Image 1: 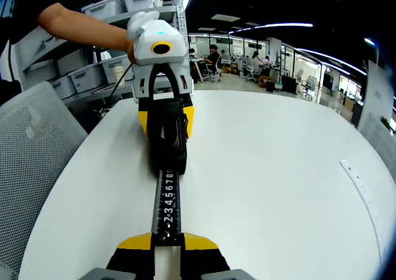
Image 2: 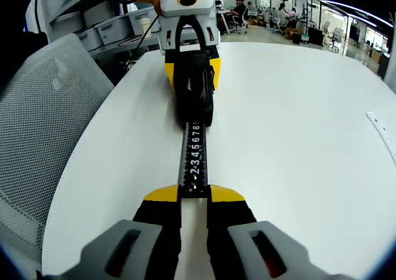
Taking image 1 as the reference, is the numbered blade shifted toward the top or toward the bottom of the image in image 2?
toward the top
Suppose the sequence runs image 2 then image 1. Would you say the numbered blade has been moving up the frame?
no
